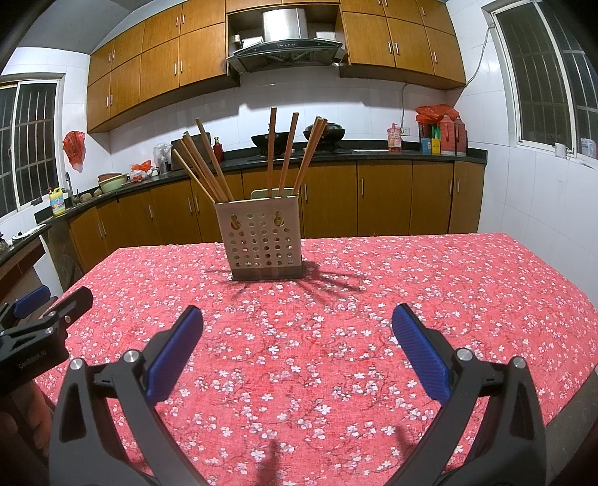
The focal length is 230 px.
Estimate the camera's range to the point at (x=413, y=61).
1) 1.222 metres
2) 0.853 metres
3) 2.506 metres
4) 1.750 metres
1) 1.222 metres
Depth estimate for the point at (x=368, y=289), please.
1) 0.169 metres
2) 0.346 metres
2) 0.346 metres
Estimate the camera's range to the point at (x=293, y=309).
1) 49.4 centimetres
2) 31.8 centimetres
2) 31.8 centimetres
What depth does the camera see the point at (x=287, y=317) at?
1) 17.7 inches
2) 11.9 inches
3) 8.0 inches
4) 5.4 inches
2) 11.9 inches
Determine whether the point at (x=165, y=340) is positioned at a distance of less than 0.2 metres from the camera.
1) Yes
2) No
1) Yes
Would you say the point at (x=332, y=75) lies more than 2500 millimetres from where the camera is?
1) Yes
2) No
2) No
